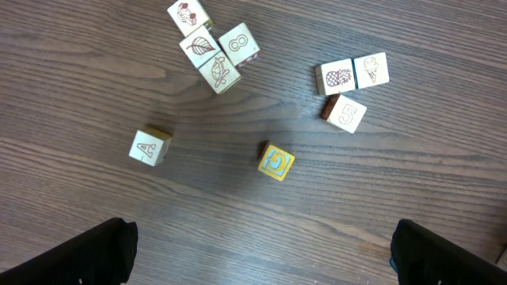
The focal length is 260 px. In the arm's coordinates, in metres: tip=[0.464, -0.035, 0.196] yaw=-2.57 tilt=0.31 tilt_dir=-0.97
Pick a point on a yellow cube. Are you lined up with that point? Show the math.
Yellow cube: pixel (277, 159)
Spot straight below the gripper: (255, 146)
Error right in the picture ≈ 0.023 m
Error up in the picture ≈ -0.008 m
Picture right, in the arm's axes = (cos(yaw), sin(yaw)) = (cos(-2.57), sin(-2.57)) = (-0.841, -0.541)
Picture up, in the arm's axes = (-sin(yaw), cos(yaw)) = (0.541, -0.841)
Move = error right × picture right + error up × picture up = 0.023 × (-0.841, -0.541) + (-0.008) × (0.541, -0.841) = (-0.024, -0.006) m
Target = tip + move = (0.464, -0.035) + (-0.024, -0.006) = (0.440, -0.041) m
Length of the move = √((-0.024)² + (-0.006)²) = 0.025 m
Lined up (within 0.02 m)? 0.025 ≥ 0.02, so no
